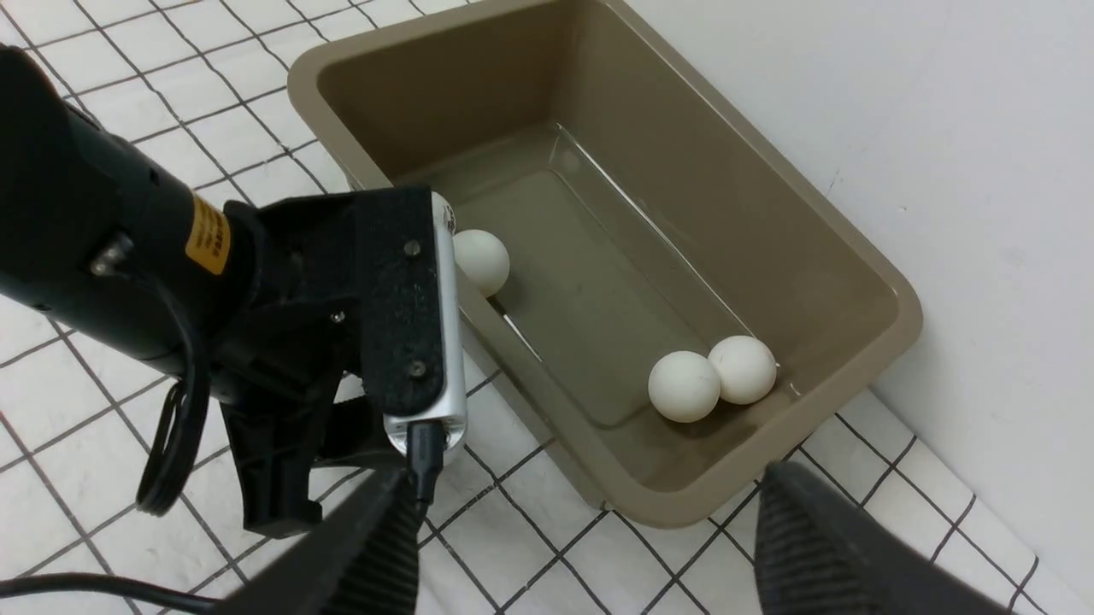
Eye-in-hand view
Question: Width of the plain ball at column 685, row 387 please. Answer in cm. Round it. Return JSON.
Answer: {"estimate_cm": 4}

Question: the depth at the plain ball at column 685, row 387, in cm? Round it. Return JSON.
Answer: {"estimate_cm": 42}

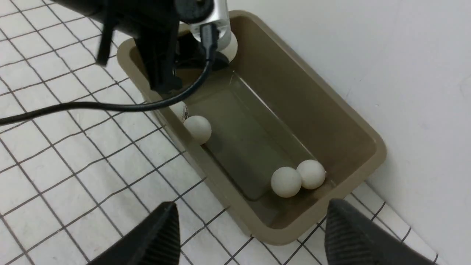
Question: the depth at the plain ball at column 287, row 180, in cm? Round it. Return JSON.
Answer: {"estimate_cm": 42}

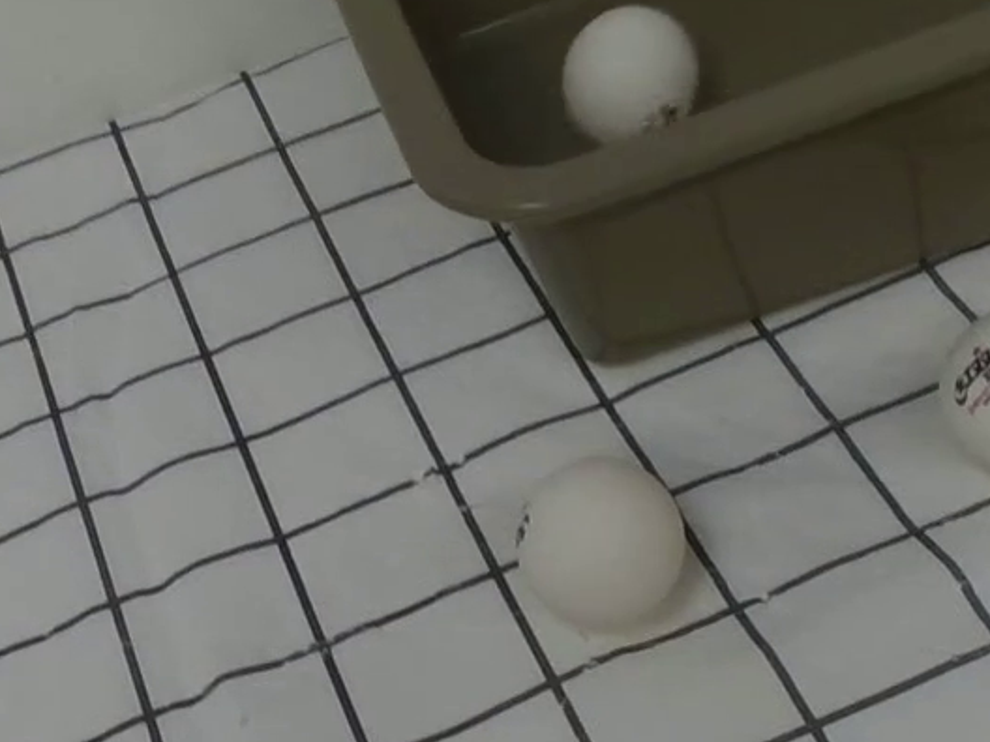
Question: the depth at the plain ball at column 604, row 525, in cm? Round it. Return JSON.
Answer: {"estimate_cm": 39}

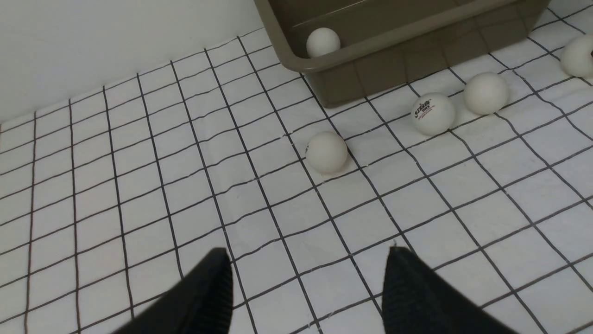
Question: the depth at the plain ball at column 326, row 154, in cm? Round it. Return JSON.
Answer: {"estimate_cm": 38}

